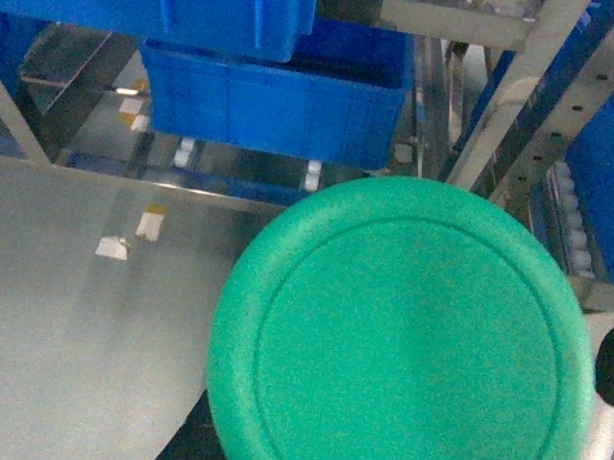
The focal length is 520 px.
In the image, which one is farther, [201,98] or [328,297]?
[201,98]

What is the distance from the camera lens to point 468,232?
6.5 cm

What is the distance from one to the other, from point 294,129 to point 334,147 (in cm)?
7.5

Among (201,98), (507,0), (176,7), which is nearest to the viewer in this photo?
(176,7)

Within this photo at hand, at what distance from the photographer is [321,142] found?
2.855ft

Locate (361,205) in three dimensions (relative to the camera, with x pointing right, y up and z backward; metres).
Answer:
(0.007, 0.003, -0.064)

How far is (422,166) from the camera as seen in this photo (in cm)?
94.6

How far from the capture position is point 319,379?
0.066 metres

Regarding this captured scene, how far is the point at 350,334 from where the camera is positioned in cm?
6.6

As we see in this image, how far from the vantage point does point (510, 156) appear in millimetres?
738

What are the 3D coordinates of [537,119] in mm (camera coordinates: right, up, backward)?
(296, 143, -666)

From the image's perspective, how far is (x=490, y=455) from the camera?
2.53 inches

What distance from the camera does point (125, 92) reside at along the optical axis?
104.3 cm

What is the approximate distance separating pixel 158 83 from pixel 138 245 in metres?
0.393

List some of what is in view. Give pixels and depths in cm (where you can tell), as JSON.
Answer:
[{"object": "grey floor", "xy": [4, 326]}, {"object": "green button", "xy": [403, 344], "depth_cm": 6.6}]

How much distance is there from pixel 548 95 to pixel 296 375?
66.3 centimetres

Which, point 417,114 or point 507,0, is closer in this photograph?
point 507,0

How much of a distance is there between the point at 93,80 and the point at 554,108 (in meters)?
0.791
